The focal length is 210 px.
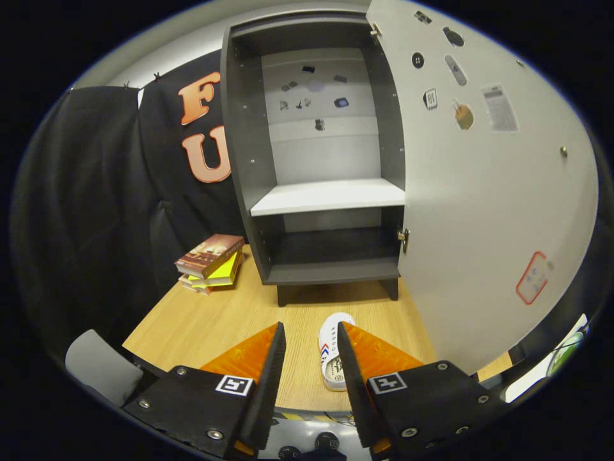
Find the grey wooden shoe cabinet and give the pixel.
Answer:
(320, 167)

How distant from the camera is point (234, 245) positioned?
0.169m

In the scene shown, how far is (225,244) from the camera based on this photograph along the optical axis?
170 millimetres

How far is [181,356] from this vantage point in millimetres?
89

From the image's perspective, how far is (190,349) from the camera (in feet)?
0.315

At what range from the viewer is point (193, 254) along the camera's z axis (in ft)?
0.533

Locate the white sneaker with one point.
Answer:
(330, 349)

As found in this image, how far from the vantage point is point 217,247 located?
16.9 cm
